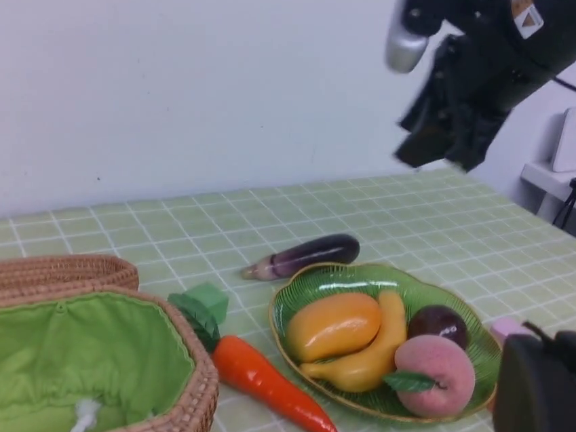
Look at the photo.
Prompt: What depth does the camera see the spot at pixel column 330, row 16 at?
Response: 86.9 cm.

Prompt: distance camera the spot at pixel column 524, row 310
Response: 80.3 cm.

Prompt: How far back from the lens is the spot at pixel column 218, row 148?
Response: 89.2 cm.

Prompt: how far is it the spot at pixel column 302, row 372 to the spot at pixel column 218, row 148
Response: 41.7 cm.

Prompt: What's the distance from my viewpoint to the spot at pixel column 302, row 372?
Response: 57.4 cm.

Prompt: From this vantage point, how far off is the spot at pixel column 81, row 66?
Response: 73.1 cm.

